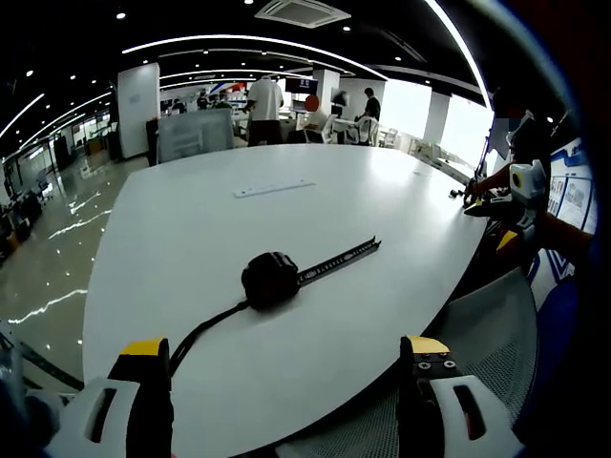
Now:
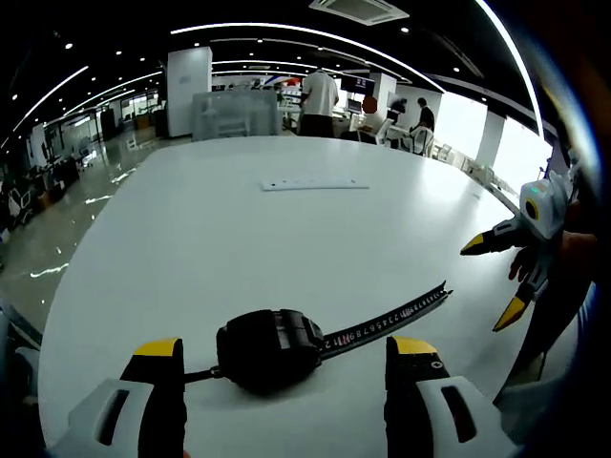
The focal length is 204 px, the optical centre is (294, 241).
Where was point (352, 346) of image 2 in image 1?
[317, 278]
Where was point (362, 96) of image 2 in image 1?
[305, 96]
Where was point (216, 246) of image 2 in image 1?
[216, 238]
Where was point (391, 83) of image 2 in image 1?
[334, 78]
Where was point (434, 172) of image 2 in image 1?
[374, 159]
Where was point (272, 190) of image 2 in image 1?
[243, 196]
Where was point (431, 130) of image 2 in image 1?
[375, 118]
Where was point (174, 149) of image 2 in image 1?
[145, 172]
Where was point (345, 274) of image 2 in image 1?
[304, 241]
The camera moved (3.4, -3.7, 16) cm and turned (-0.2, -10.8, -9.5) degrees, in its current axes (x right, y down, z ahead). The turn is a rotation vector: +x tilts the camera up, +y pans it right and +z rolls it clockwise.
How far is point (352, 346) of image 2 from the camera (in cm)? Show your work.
Match in image 1: (317, 278)
Lens distortion: too large to triangulate
Estimated depth ≈ 19.7 cm
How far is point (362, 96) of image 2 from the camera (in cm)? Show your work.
Match in image 1: (305, 96)
Lens distortion: too large to triangulate
Estimated depth ≈ 316.0 cm
